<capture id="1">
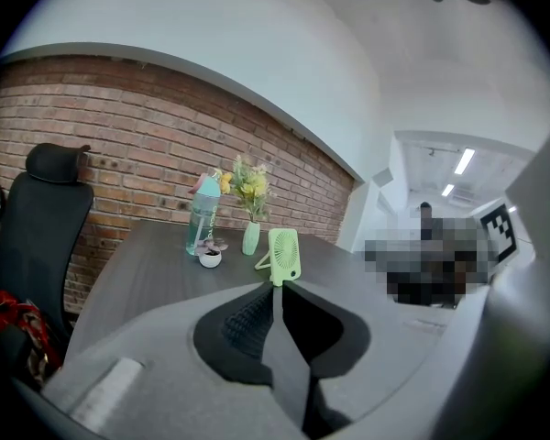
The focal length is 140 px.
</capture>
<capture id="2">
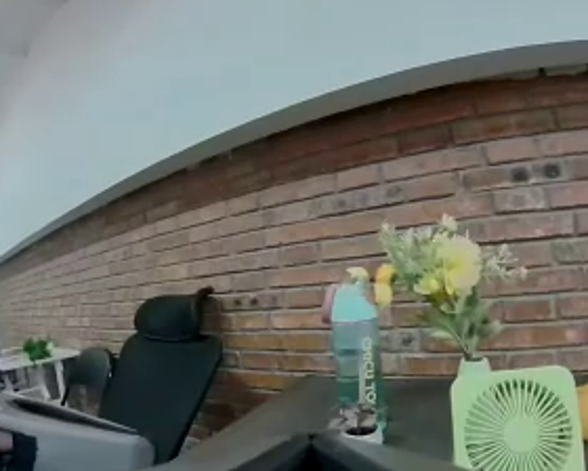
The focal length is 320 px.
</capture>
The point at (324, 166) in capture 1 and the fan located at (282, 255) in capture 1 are 93.5 cm apart.
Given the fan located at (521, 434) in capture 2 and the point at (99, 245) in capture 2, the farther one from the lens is the point at (99, 245) in capture 2.
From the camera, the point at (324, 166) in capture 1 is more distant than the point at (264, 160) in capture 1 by 30.0 cm.
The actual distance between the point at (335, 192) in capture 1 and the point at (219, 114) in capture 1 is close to 114.6 cm.
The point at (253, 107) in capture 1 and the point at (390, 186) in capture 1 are 245.3 cm apart.
